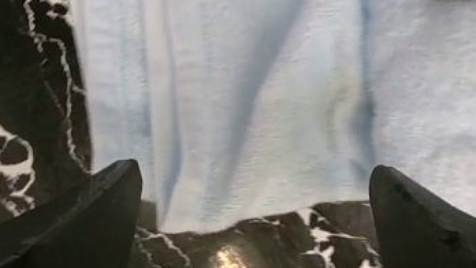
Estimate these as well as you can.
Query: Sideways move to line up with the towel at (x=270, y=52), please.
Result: 0.5 centimeters to the right
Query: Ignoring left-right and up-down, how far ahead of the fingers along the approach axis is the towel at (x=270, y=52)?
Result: 9.9 centimeters
